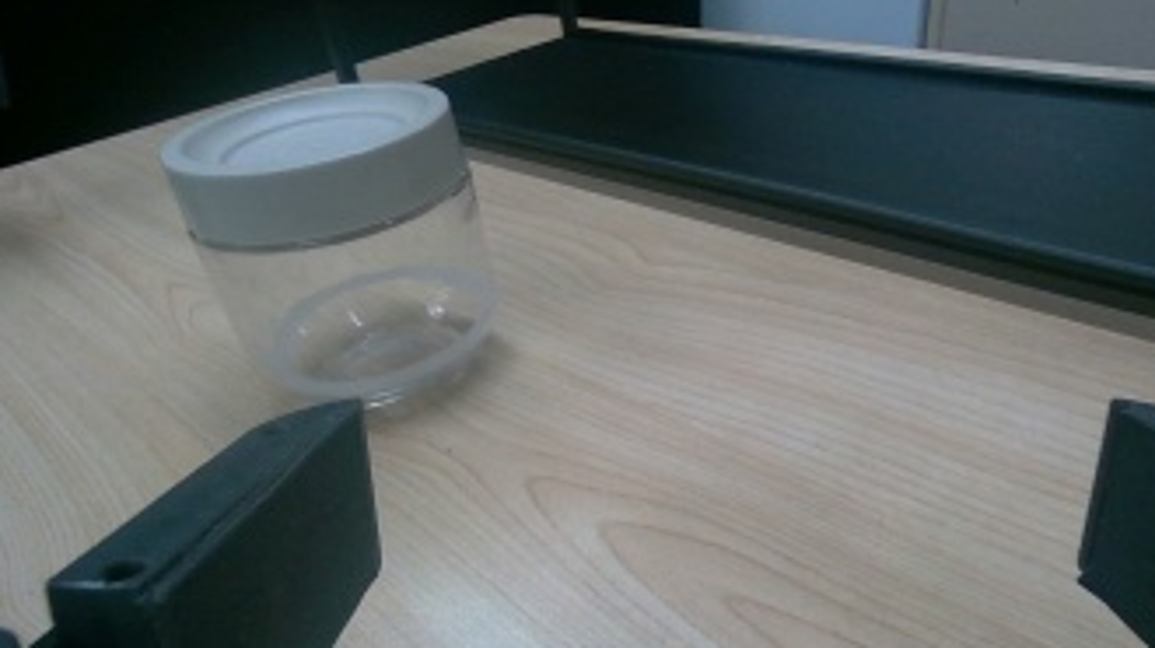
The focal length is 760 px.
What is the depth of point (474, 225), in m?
0.234
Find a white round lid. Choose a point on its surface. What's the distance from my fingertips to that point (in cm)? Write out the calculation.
Where the fingertips would meet: at (720, 418), depth ≈ 11.2 cm
White round lid: at (320, 162), depth ≈ 18.6 cm
Forward = object depth − fingertip depth = 18.6 − 11.2 = 7.4 cm
Right of the fingertips ≈ -9.2 cm
Down from the fingertips ≈ -5.8 cm
Total distance = √(forward² + right² + down²) = √(7.4² + (-9.2)² + (-5.8)²) = 13.2 cm
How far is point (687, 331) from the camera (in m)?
0.266
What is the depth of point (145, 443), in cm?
24.1
